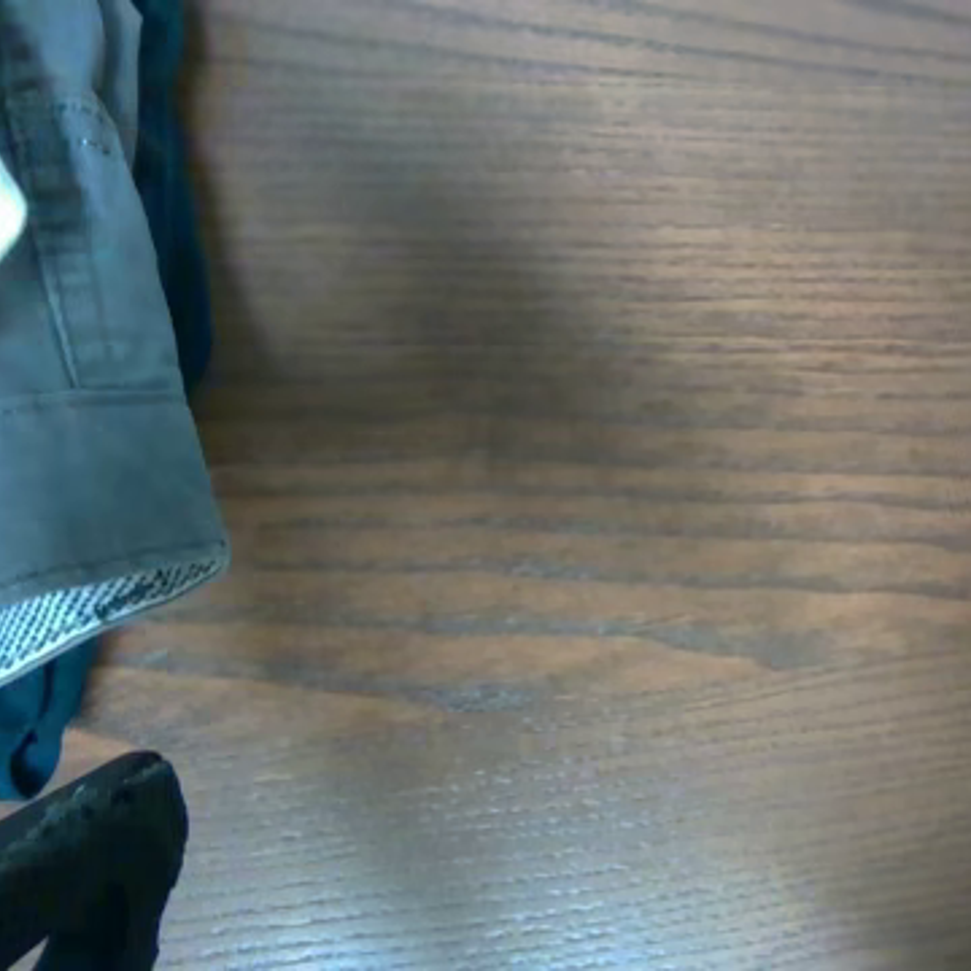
Query: Distance, please: fingertips to the cloth seen at (9, 764). I need it in centimetres. Just the number.
Result: 14.5
